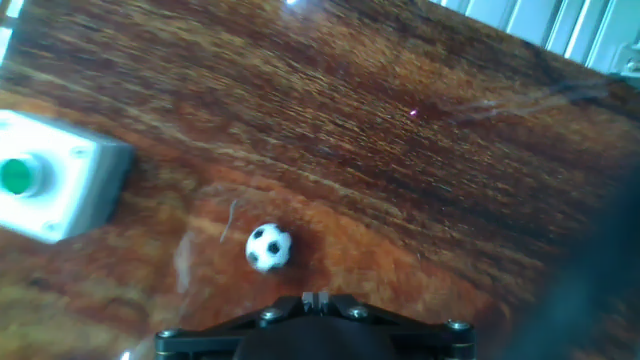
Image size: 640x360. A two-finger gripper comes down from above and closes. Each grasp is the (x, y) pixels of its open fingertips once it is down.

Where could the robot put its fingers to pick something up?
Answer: [[238, 233], [302, 252]]

